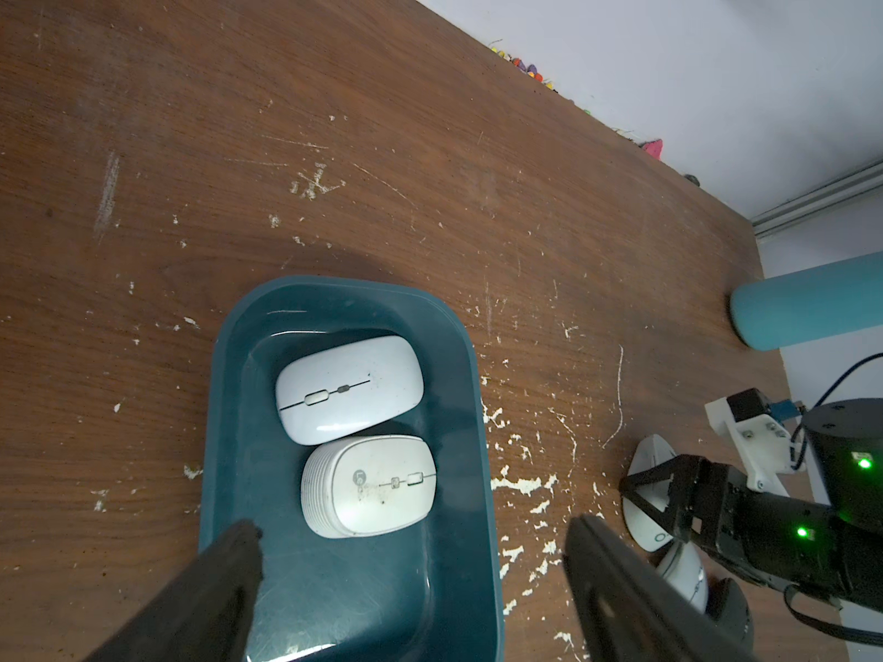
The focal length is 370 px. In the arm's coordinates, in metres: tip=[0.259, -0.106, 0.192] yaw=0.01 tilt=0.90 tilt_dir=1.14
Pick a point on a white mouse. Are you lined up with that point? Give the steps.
White mouse: at (342, 389)
Going straight down, the gripper lands at: (281, 489)
Gap right in the picture ≈ 0.029 m
Gap up in the picture ≈ 0.058 m
Picture right, in the arm's axes = (cos(yaw), sin(yaw)) = (cos(0.01), sin(0.01)) = (1.000, 0.010)
Picture up, in the arm's axes = (-sin(yaw), cos(yaw)) = (-0.010, 1.000)
Move = gap right * picture right + gap up * picture up = 0.029 * (1.000, 0.010) + 0.058 * (-0.010, 1.000) = (0.028, 0.058) m
Target = tip + move = (0.259, -0.106) + (0.028, 0.058) = (0.287, -0.048) m
Distance to move = sqrt(0.028^2 + 0.058^2) = 0.064 m
Lined up (within 0.02 m)? 0.064 >= 0.02, so no
